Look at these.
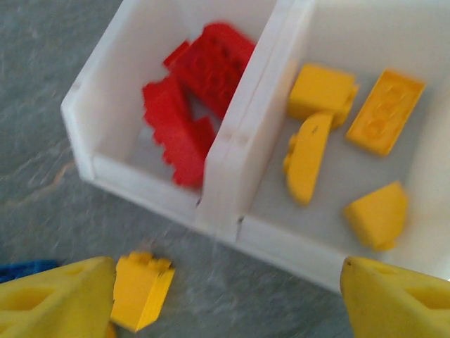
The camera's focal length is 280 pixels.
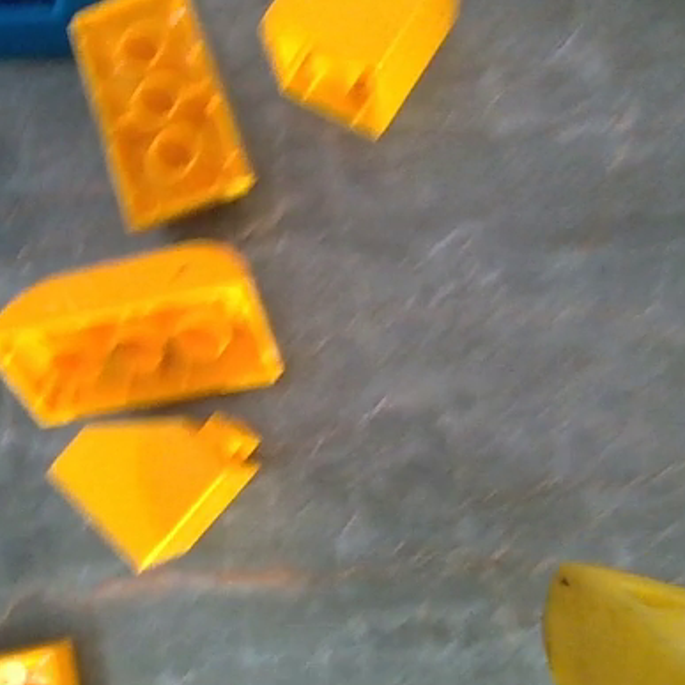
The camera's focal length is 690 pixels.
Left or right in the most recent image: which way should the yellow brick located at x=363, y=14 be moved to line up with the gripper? Left
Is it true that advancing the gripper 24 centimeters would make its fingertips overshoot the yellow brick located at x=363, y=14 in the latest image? Yes
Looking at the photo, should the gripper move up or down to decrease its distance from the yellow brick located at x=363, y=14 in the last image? Up
